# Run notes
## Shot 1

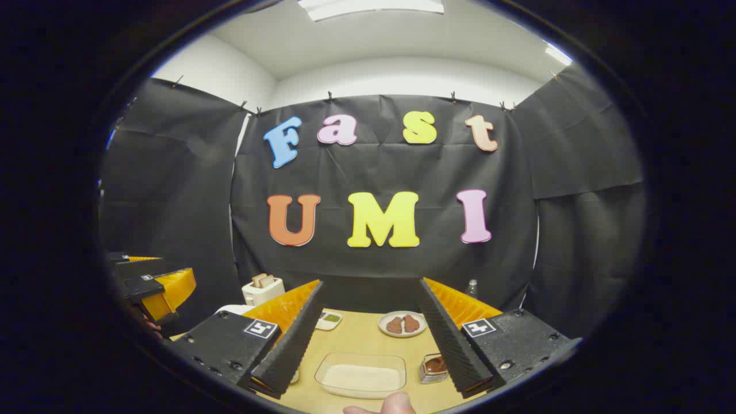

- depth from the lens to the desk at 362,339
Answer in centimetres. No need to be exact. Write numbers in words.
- fifty-one centimetres
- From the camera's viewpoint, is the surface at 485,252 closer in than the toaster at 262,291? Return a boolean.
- false
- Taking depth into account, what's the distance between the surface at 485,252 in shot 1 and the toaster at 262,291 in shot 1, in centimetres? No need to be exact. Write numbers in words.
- one hundred four centimetres
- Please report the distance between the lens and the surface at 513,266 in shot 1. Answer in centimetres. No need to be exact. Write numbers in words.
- seventy-four centimetres
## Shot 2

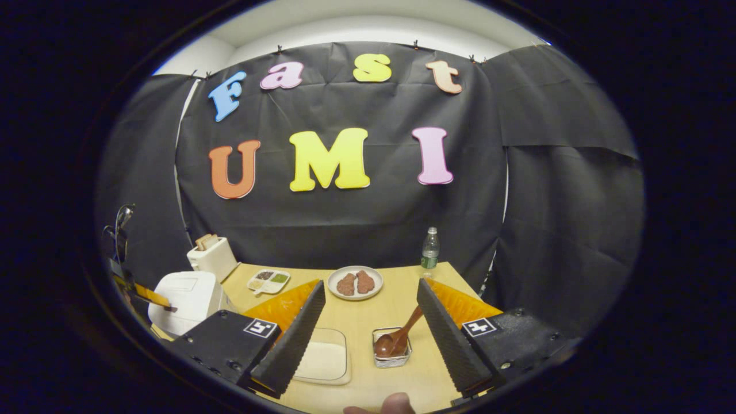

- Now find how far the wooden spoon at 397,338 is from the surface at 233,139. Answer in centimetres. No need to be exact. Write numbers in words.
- one hundred three centimetres
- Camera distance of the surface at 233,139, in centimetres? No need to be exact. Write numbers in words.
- sixty-four centimetres
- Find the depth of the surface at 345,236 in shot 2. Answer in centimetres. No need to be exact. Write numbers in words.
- seventy-nine centimetres
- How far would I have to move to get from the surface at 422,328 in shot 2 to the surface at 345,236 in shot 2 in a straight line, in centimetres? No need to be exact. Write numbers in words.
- fifty-three centimetres
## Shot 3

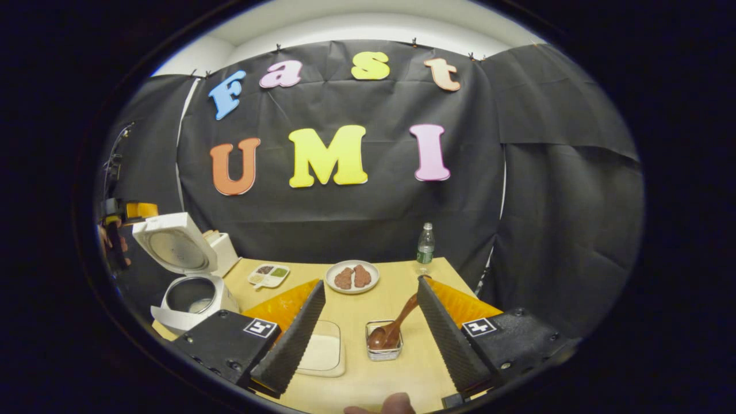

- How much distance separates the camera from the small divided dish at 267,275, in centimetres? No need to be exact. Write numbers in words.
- sixty centimetres
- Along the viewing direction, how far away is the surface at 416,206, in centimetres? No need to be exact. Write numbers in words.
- eighty-one centimetres
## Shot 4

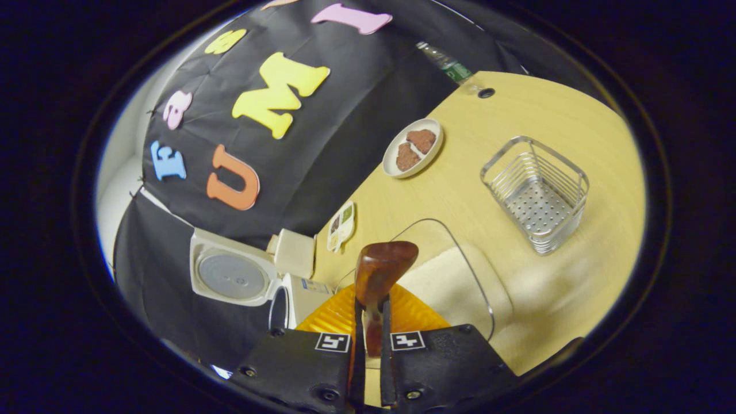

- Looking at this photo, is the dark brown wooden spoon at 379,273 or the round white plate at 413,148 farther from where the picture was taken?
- the round white plate
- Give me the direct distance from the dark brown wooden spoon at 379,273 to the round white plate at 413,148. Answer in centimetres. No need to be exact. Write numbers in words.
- forty-five centimetres
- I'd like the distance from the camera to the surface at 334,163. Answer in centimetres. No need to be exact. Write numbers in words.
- sixty-six centimetres
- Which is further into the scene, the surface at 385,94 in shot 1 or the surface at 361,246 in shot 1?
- the surface at 385,94 in shot 1
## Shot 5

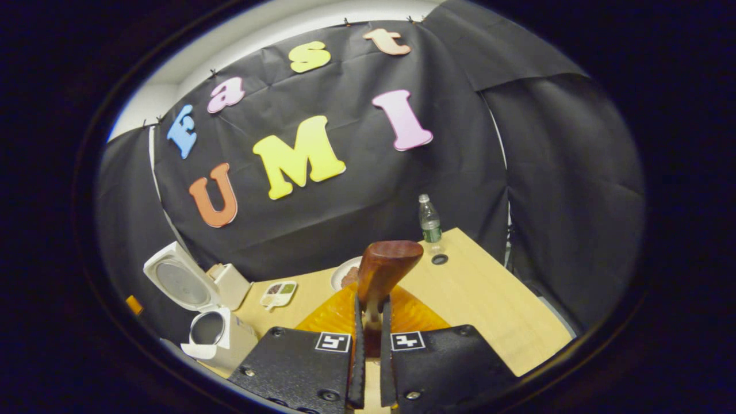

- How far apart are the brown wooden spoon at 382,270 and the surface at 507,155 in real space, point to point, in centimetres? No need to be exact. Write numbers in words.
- ninety-two centimetres
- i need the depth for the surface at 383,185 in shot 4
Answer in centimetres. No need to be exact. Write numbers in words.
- fifty-one centimetres
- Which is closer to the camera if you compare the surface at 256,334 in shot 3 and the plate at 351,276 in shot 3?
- the surface at 256,334 in shot 3
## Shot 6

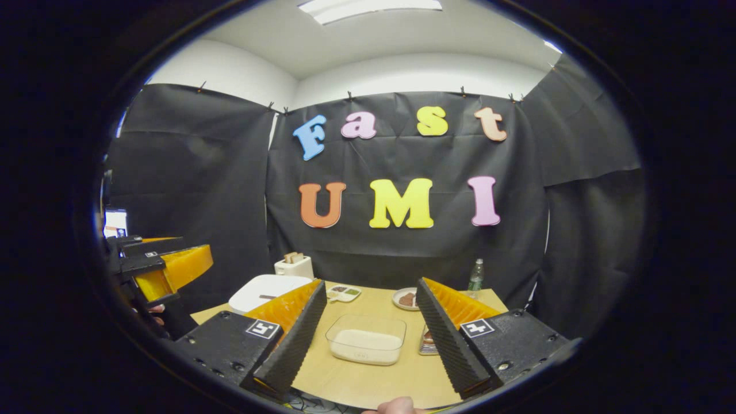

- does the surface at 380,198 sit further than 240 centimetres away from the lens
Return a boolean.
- false
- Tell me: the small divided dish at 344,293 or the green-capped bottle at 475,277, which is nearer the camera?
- the green-capped bottle
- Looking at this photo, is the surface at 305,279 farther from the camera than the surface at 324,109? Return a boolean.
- false
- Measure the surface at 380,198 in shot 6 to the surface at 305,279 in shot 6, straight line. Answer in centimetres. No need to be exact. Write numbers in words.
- sixty-four centimetres
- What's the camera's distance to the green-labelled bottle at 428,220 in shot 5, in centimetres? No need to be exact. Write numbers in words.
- fifty-one centimetres
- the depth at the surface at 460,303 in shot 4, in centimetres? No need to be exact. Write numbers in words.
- eighteen centimetres
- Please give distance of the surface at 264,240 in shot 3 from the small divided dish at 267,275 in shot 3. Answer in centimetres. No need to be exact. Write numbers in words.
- twenty-four centimetres
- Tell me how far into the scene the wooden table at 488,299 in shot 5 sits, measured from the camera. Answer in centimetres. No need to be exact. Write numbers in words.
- thirty-one centimetres
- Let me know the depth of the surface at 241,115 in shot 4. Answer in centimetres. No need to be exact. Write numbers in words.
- fifty-one centimetres
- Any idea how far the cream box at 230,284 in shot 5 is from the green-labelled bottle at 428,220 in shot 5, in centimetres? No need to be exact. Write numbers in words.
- eighty-one centimetres
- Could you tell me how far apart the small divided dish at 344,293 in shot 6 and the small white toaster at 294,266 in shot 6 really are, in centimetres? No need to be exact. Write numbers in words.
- twenty-seven centimetres
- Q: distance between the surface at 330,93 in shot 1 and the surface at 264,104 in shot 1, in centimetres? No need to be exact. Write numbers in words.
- seventy-four centimetres
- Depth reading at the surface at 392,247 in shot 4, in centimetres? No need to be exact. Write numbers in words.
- nine centimetres
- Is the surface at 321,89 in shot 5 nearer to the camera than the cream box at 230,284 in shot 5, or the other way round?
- the cream box at 230,284 in shot 5
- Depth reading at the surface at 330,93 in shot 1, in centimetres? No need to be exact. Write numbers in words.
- ninety-seven centimetres
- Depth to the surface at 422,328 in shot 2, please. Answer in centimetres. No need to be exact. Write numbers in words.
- thirty-seven centimetres
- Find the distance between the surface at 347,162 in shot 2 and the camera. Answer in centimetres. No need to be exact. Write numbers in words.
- seventy-seven centimetres
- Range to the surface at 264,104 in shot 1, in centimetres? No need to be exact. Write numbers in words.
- one hundred twenty centimetres
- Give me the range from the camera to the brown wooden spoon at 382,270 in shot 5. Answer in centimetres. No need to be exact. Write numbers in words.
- eight centimetres
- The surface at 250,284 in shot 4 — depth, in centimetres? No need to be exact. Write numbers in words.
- thirty-six centimetres
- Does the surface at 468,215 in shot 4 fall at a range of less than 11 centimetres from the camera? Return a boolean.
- false
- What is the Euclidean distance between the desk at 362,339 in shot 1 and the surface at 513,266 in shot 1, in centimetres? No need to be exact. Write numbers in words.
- eighty-six centimetres
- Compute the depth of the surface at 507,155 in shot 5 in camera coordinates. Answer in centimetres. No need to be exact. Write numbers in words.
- sixty-five centimetres
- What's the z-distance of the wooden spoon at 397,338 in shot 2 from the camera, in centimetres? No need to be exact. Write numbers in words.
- twenty-seven centimetres
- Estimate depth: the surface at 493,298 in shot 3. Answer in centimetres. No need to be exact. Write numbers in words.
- seventy-nine centimetres
